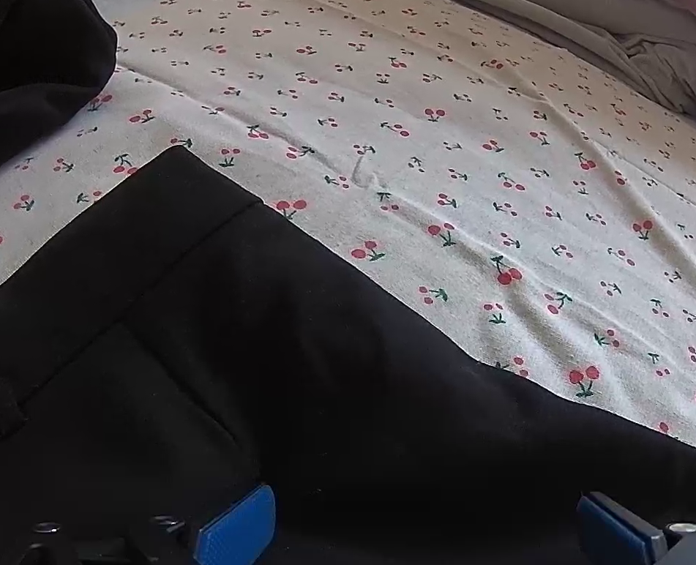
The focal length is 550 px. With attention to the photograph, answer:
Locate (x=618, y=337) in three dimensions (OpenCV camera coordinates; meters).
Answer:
(0.122, 0.022, 0.225)

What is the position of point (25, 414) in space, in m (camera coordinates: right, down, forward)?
(-0.094, 0.033, 0.135)

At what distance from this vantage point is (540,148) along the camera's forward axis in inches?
13.15

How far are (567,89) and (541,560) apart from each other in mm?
399

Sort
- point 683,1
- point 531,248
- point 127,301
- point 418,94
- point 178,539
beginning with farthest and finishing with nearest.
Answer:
point 683,1
point 418,94
point 531,248
point 127,301
point 178,539

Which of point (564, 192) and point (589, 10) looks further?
point (589, 10)

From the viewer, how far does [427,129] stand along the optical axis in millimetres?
322

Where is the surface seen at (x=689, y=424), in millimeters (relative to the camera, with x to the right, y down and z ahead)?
(147, 57, 197)

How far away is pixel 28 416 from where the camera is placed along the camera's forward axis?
0.443 ft

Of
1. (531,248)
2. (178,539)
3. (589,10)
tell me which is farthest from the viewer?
(589,10)

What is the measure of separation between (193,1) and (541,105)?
298 mm

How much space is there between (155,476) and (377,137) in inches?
8.91

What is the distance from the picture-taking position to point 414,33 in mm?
425

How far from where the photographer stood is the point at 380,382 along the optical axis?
0.158 m

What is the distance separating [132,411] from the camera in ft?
0.478

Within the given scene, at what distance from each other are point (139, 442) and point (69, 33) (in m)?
0.224

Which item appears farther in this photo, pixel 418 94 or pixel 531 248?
pixel 418 94

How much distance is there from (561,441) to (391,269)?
0.109 m

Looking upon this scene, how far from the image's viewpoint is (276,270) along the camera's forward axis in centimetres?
17.6

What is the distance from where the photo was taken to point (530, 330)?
0.715 feet

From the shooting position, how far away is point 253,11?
16.02 inches

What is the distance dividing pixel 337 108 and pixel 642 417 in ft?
0.784

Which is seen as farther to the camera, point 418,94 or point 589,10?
point 589,10
